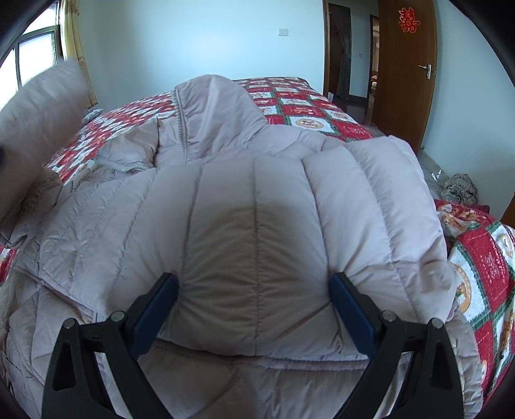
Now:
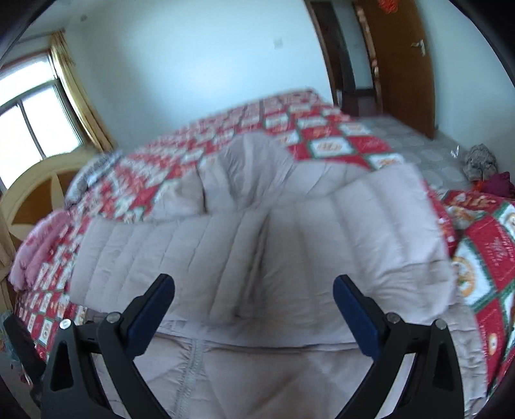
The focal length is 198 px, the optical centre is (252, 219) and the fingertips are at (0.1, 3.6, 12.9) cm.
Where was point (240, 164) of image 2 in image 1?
[200, 107]
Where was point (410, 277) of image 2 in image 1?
[398, 278]
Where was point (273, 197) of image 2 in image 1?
[231, 152]
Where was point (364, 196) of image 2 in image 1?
[346, 164]
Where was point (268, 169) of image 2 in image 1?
[234, 122]
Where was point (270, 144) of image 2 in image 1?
[242, 96]
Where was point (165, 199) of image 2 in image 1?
[113, 143]
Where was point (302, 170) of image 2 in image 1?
[274, 131]
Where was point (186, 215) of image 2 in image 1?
[129, 161]
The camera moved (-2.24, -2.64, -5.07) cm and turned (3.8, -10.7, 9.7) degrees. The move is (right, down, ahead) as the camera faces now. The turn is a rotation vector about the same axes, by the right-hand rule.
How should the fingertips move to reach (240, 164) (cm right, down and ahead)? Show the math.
Same point in image 1: (200, 107)
Lens distortion: too large to triangulate
Estimated depth ≈ 24.6 cm
Right of the camera ≈ -1.4 cm
Down from the camera ≈ -7.0 cm
Offset = (right, down, depth) - fingertips = (-1.4, -7.0, 24.6) - (0.1, 3.6, 12.9) = (-1.5, -10.6, 11.7) cm
If I closed now, would that point be between the fingertips? no
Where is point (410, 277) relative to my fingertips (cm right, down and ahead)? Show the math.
Same point in image 1: (398, 278)
Lens distortion: too large to triangulate
Estimated depth ≈ 11.3 cm
Right of the camera ≈ 12.4 cm
Down from the camera ≈ 4.5 cm
Offset = (right, down, depth) - fingertips = (12.4, 4.5, 11.3) - (0.1, 3.6, 12.9) = (12.3, 0.9, -1.6) cm
If I closed now, would that point be between the fingertips? no
